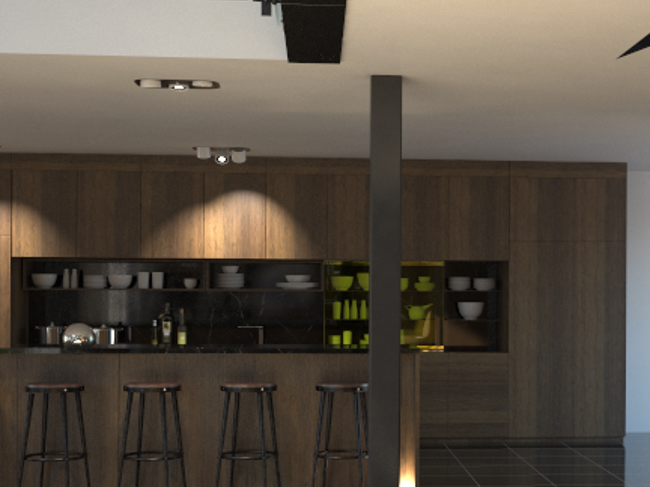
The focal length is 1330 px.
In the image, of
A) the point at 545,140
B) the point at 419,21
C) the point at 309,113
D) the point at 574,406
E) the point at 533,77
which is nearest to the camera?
the point at 419,21

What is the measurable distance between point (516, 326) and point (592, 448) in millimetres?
1370

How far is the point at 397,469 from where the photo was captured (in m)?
7.66

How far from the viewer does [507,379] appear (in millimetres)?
12564

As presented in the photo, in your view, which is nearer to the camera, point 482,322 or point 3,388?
point 3,388

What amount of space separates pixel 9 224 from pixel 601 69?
685 centimetres

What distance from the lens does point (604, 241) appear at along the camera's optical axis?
12611 millimetres

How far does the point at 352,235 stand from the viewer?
12.6 m

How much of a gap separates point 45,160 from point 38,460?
4.12 metres

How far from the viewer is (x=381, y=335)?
7690 mm

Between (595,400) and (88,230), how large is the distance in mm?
5012

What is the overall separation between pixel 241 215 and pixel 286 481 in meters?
3.59

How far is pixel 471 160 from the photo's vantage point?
12.6 metres

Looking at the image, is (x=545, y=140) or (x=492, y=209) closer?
(x=545, y=140)

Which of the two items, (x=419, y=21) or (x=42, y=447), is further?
(x=42, y=447)

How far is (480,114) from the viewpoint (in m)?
9.40

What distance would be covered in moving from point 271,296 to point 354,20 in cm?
736

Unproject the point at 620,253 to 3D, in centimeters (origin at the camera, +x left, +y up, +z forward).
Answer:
(-283, -9, 1261)

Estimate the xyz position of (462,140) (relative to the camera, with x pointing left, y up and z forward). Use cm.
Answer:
(-114, 85, 1101)

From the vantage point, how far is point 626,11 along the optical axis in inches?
230

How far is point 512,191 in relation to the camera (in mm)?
12623

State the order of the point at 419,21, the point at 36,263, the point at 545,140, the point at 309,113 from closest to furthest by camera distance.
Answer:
1. the point at 419,21
2. the point at 309,113
3. the point at 545,140
4. the point at 36,263

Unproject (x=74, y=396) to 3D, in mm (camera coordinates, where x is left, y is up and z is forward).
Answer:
(1762, -1086, 9664)
